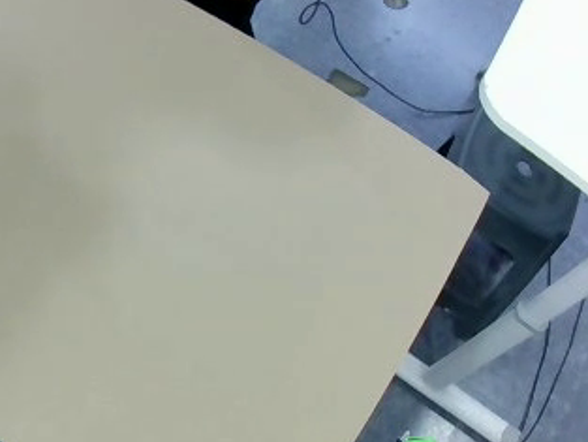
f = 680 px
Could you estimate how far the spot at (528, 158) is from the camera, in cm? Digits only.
131.7
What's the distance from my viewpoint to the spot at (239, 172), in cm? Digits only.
58.2
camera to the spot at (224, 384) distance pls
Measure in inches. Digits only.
19.4
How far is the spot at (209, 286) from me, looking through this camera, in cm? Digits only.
52.7
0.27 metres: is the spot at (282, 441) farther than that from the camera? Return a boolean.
True
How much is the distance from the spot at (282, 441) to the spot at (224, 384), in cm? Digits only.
6.1
